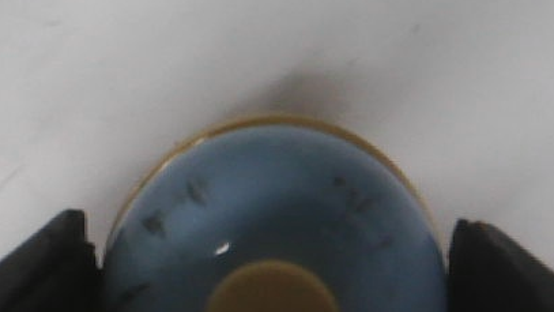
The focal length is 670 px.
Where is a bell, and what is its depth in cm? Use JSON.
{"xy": [274, 293], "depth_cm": 9.4}
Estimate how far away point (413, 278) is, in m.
0.103
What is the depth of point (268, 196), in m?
0.099
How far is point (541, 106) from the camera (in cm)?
17.5
